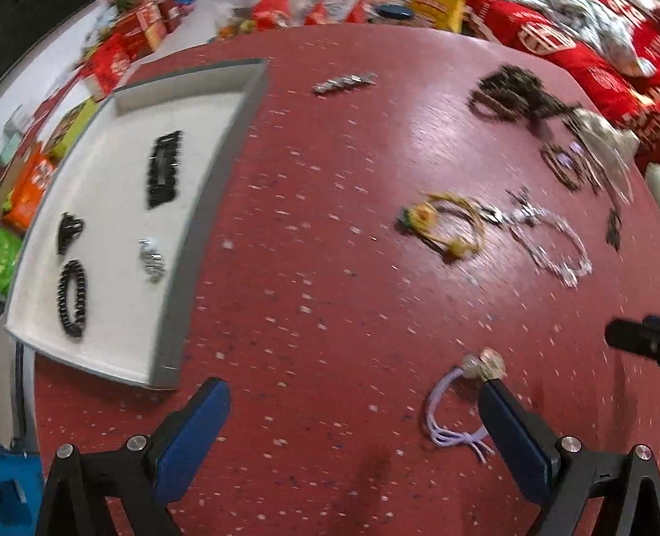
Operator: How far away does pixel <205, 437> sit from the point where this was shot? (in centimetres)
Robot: 8.2 centimetres.
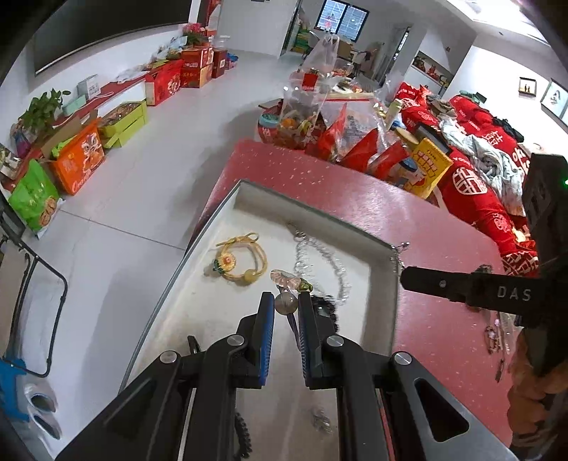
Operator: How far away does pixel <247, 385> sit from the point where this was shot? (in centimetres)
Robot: 6.5 centimetres.
